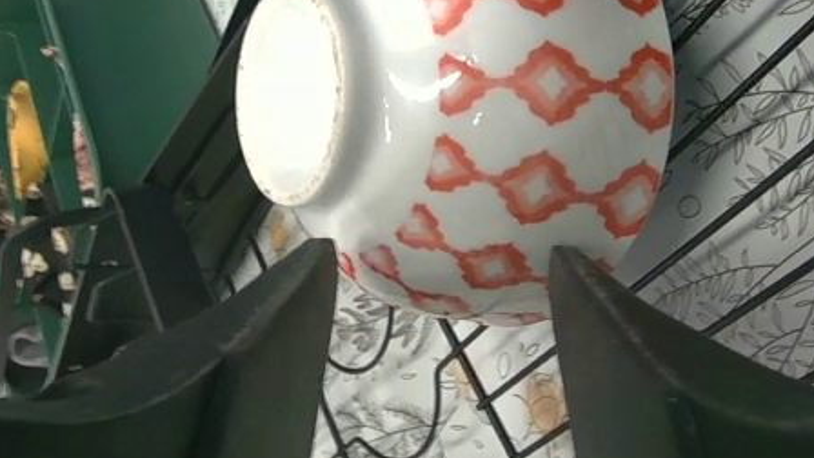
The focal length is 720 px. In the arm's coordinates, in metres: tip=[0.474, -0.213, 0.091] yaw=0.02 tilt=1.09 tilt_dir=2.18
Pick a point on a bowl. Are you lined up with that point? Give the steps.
Bowl: at (455, 82)
Where the gripper would land if lowered straight down: (440, 258)
Gap right in the image ≈ 0.014 m
Gap up in the image ≈ 0.035 m
Image right, in the arm's axes = (cos(yaw), sin(yaw)) = (cos(0.02), sin(0.02)) = (1.000, 0.020)
Image up, in the arm's axes = (-sin(yaw), cos(yaw)) = (-0.020, 1.000)
Move = gap right · image right + gap up · image up = 0.014 · (1.000, 0.020) + 0.035 · (-0.020, 1.000) = (0.013, 0.035) m
New position = tip + move = (0.474, -0.213) + (0.013, 0.035) = (0.487, -0.178) m
Distance to move = √(0.013² + 0.035²) = 0.037 m
Lined up (within 0.02 m)? 0.037 ≥ 0.02, so no
